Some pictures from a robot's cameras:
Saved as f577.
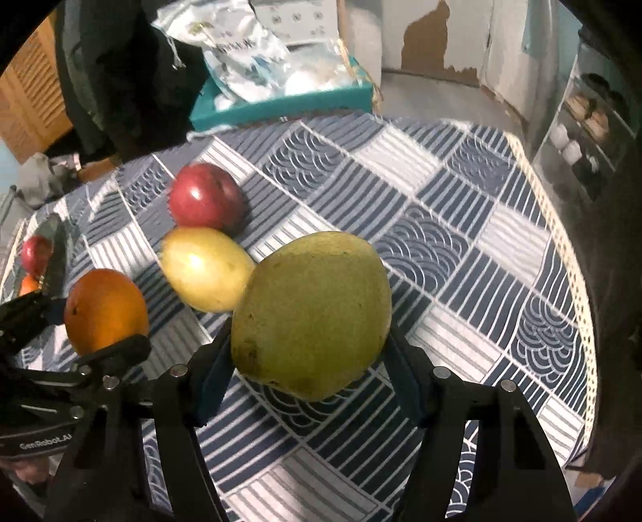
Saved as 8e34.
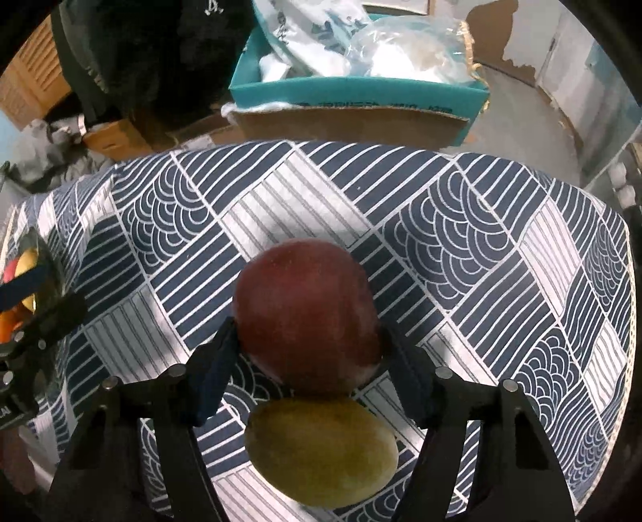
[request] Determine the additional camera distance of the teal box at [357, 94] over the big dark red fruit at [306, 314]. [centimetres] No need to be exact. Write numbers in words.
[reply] Sixteen centimetres.
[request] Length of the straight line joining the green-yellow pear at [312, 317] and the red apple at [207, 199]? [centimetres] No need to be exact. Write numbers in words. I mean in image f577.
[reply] Fifteen centimetres.
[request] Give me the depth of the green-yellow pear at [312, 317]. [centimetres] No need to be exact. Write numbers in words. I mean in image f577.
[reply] Eight centimetres.
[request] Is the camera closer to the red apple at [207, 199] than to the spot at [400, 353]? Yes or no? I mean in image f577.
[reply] No.
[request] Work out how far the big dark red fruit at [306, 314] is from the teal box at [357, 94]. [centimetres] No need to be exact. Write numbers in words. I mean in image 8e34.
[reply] Twenty-eight centimetres.
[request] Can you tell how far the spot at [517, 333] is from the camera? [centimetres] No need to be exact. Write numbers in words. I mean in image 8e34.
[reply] Twelve centimetres.
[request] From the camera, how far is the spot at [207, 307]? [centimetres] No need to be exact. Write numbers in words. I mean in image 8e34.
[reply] Fifteen centimetres.
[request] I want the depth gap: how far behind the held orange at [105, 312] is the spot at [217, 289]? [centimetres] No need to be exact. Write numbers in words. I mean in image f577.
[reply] Six centimetres.
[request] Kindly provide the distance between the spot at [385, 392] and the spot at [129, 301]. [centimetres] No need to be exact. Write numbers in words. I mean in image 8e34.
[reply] Nineteen centimetres.
